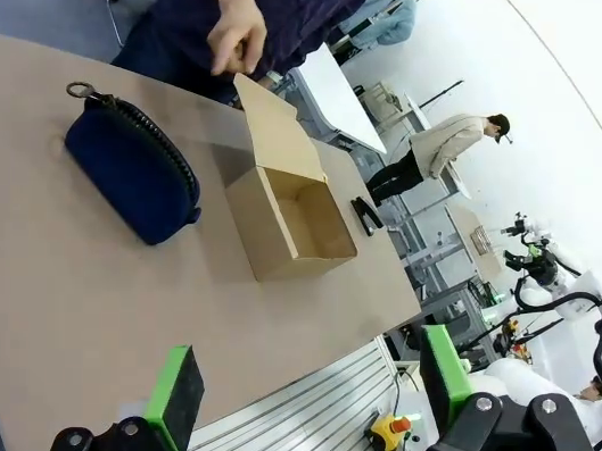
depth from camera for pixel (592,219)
Around 3.47 m

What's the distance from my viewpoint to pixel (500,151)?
Around 4.03 m

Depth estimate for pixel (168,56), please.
Around 0.84 m

